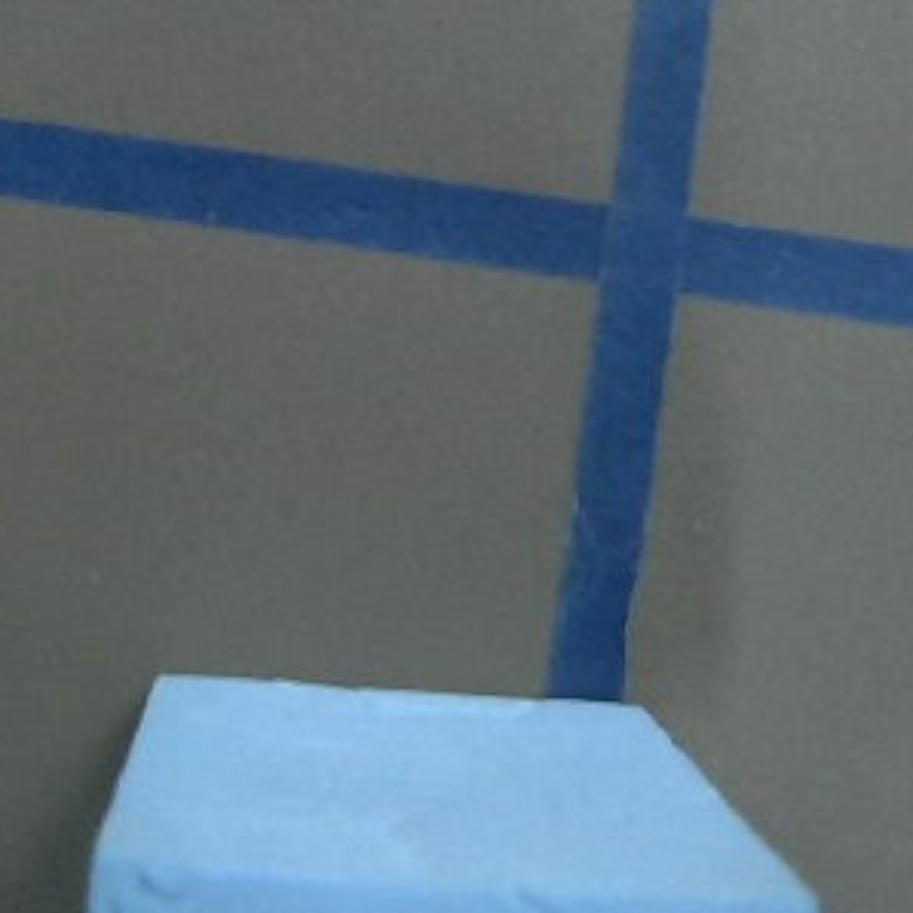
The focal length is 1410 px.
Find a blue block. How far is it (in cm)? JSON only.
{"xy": [314, 847], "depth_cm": 12.5}
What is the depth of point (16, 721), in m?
0.178
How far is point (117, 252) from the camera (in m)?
0.179
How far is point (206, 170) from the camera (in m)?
0.180
